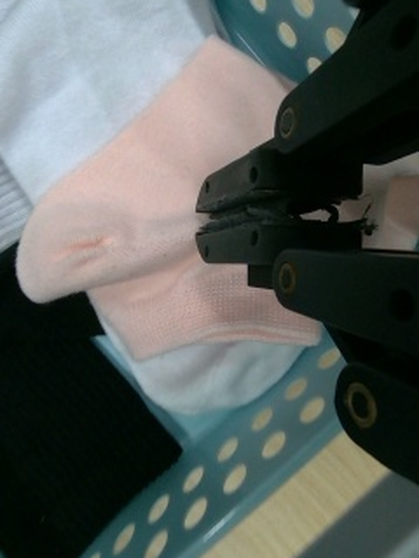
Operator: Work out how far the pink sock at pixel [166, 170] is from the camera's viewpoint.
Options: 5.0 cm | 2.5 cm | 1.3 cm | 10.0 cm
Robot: 10.0 cm
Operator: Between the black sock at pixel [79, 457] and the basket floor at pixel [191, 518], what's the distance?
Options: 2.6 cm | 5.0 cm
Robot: 5.0 cm
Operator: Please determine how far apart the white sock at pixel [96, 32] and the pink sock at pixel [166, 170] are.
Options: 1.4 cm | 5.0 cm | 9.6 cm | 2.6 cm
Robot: 5.0 cm
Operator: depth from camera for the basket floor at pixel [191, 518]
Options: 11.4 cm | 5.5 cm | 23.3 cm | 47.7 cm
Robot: 11.4 cm
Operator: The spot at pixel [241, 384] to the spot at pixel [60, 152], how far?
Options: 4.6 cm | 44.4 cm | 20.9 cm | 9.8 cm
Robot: 9.8 cm
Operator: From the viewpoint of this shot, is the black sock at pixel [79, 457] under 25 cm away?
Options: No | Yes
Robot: Yes
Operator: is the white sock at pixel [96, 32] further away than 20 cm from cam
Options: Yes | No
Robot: No
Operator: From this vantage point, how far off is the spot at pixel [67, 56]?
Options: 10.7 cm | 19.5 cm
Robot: 10.7 cm
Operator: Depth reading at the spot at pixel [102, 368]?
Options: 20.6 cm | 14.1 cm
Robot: 14.1 cm
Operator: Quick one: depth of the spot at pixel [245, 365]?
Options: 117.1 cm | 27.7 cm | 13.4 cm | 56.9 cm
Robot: 13.4 cm
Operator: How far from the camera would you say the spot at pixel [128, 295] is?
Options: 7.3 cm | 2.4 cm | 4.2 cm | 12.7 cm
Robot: 12.7 cm
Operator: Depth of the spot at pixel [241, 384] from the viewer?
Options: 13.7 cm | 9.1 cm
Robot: 13.7 cm
